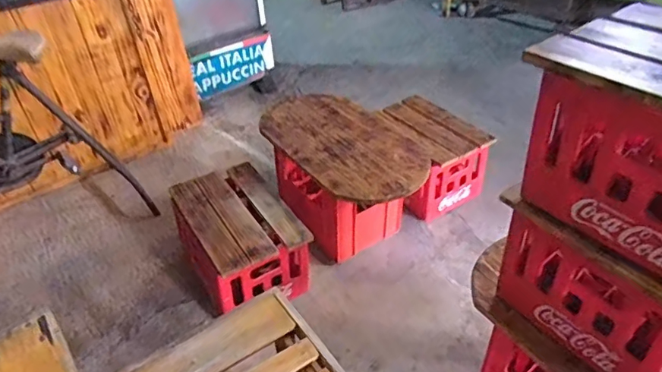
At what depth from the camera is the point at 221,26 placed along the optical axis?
7.594ft

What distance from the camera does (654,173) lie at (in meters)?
0.731

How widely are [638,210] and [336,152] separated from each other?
898mm

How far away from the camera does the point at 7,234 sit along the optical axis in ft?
5.702

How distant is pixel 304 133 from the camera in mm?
1618

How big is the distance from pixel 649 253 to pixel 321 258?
105.1 centimetres

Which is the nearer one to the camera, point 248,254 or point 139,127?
point 248,254

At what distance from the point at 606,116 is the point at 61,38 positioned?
5.839 ft

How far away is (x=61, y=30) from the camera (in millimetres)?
1763

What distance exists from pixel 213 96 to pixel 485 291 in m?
1.774

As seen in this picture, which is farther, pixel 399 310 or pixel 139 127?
pixel 139 127

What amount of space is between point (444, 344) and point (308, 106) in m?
0.913

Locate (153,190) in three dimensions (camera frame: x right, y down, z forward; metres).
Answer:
(-0.681, 0.017, 1.881)

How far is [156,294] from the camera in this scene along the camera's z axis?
61.54 inches

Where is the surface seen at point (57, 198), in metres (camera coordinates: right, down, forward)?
(-1.074, 0.050, 1.923)

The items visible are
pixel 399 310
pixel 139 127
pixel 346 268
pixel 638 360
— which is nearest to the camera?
pixel 638 360

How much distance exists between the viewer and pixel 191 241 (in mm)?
1459

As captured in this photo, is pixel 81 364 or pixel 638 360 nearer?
pixel 638 360

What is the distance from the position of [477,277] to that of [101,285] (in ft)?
3.870

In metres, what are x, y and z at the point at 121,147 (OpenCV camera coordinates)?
(-0.883, -0.161, 2.074)

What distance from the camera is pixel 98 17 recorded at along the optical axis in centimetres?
180.8

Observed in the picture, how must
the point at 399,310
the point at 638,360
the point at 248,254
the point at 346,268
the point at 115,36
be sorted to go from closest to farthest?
the point at 638,360 → the point at 248,254 → the point at 399,310 → the point at 346,268 → the point at 115,36

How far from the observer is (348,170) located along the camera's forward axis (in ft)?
4.796
